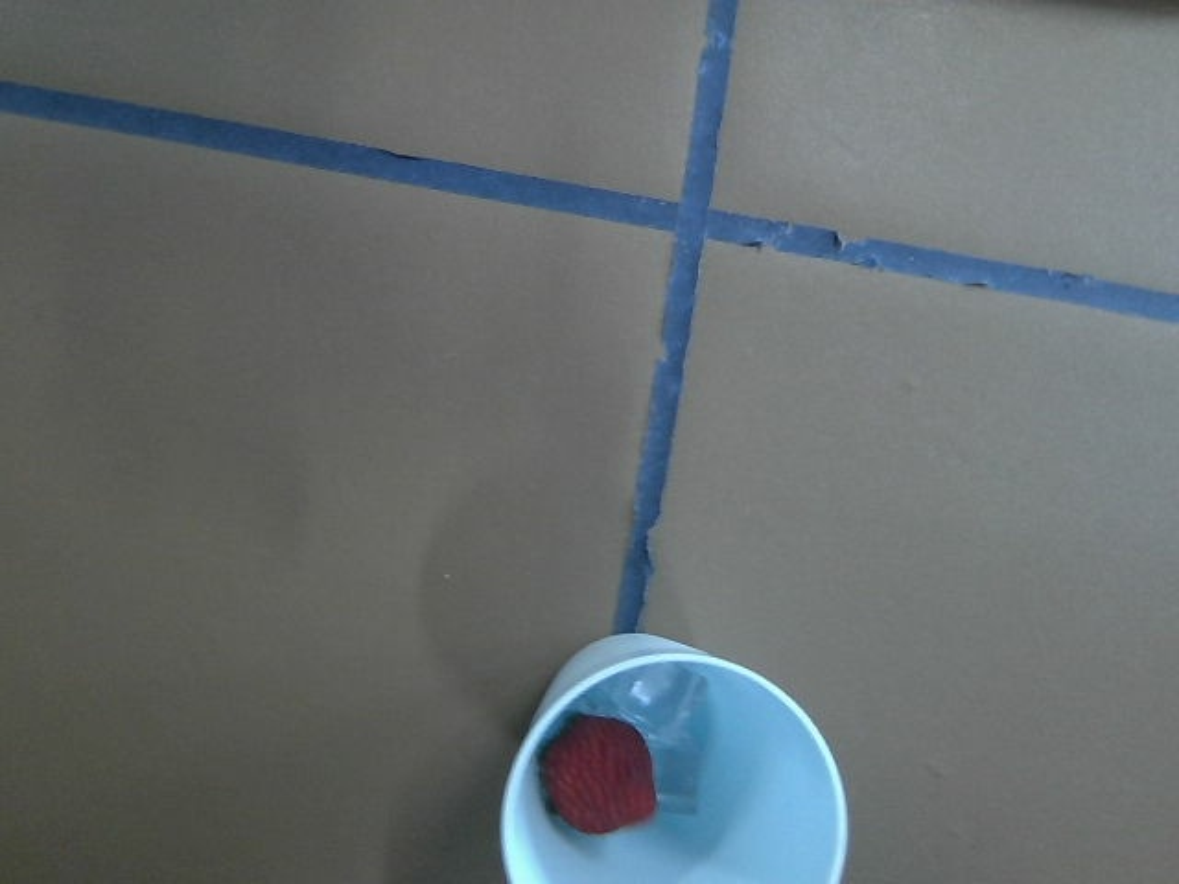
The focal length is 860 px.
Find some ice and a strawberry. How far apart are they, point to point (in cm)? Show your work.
Ice: pixel (656, 698), depth ≈ 26.9 cm
Strawberry: pixel (595, 765), depth ≈ 24.6 cm
Difference in the image plane ≈ 2.3 cm
Depth difference = 26.9 - 24.6 = 2.3 cm
Total distance = sqrt(difference in the image plane^2 + depth difference^2) = sqrt(2.3^2 + 2.3^2) = 3.3 cm
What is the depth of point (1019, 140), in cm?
28.7
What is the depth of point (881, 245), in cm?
28.3
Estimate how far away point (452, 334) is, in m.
0.274
